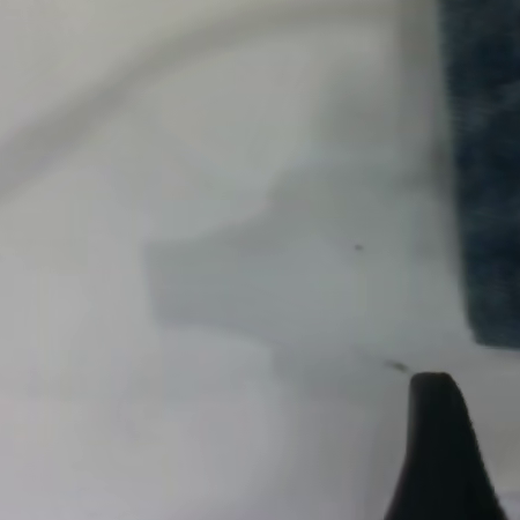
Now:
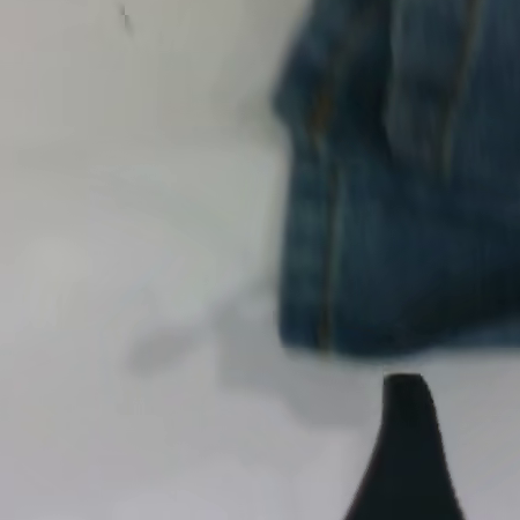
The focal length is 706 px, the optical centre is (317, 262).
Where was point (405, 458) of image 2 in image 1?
on the gripper
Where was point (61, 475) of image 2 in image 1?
out of view
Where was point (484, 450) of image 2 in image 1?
out of view
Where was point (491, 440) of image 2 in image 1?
out of view
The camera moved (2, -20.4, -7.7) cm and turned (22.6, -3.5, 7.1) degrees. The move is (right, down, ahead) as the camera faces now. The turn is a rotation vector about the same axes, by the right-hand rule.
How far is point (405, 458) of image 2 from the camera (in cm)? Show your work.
Match in image 1: it moves with the camera, so can't triangulate
Depth ~ 9.7 cm
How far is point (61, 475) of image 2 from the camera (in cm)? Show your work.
Match in image 1: out of view, so can't triangulate
Depth ~ 21.3 cm
